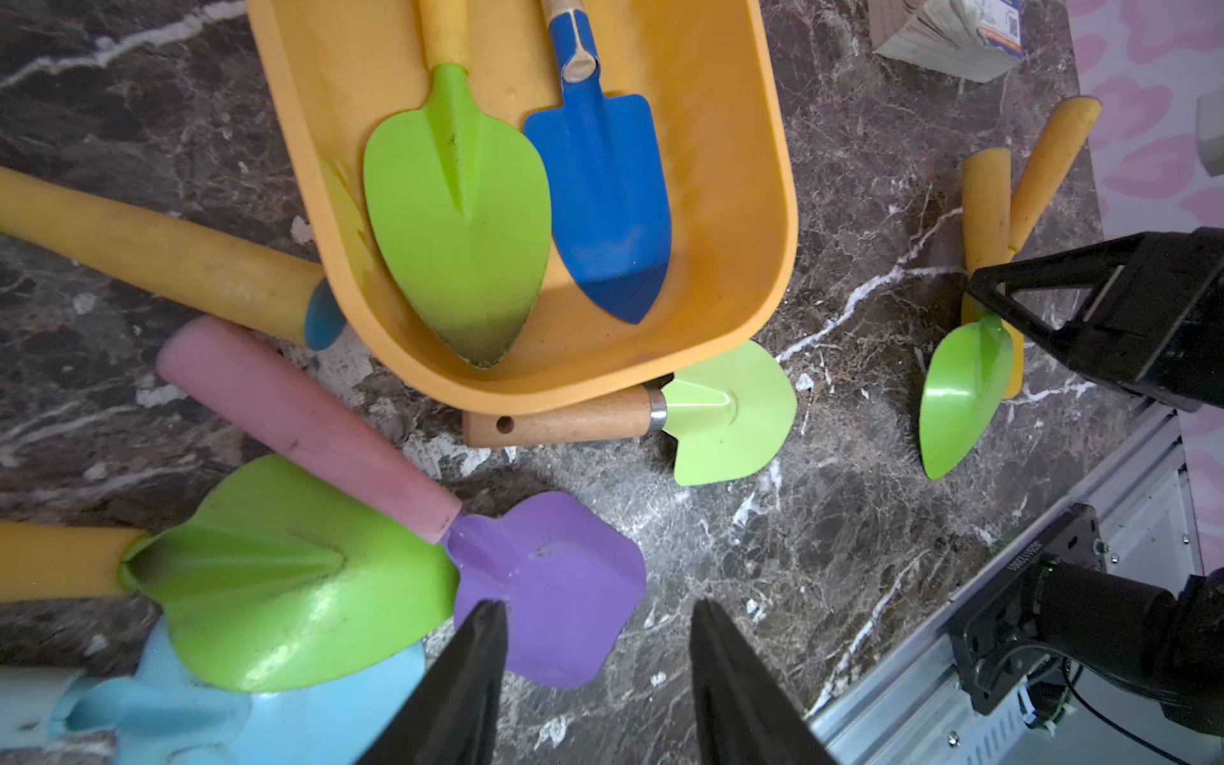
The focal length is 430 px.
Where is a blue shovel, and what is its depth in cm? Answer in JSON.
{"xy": [597, 141], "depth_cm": 19.2}
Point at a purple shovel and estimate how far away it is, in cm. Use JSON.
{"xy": [542, 559], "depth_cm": 16.9}
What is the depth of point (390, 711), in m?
0.162
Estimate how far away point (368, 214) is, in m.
0.162
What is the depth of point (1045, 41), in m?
0.372
